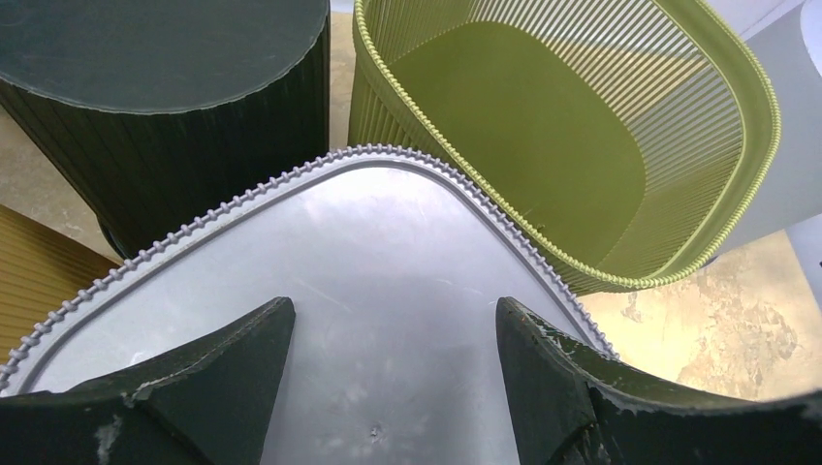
how much to nudge the hand left or right for the green basket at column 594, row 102
Measure in metres.
Right: 0.173 m.
Along the approach axis only, how far from the fingertips to the green basket (metres)?
0.270 m.
